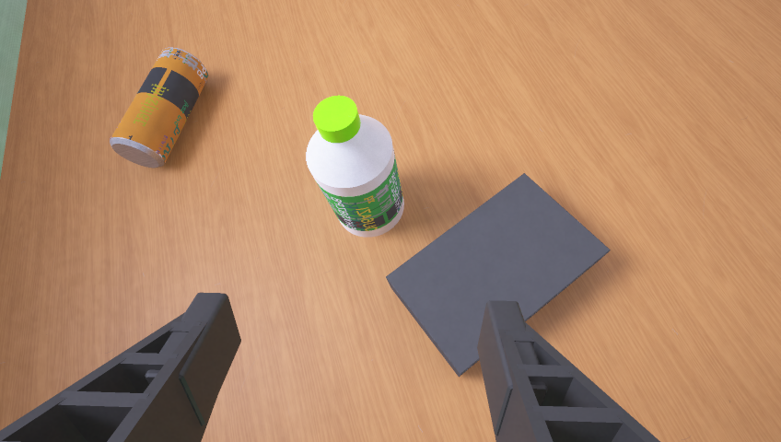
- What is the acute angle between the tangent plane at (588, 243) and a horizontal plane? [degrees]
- 0°
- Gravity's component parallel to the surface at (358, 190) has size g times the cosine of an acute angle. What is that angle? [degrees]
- 1°
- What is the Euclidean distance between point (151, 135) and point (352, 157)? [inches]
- 10.2 inches
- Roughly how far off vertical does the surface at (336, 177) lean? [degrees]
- 37°
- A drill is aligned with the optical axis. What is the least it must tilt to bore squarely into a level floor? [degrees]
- 26°
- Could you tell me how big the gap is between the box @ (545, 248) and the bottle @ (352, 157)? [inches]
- 1.8 inches
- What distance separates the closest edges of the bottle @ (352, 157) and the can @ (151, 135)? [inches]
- 7.8 inches
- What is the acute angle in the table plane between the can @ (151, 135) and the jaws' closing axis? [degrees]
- 80°
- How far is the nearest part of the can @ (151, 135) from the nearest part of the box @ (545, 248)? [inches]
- 11.1 inches
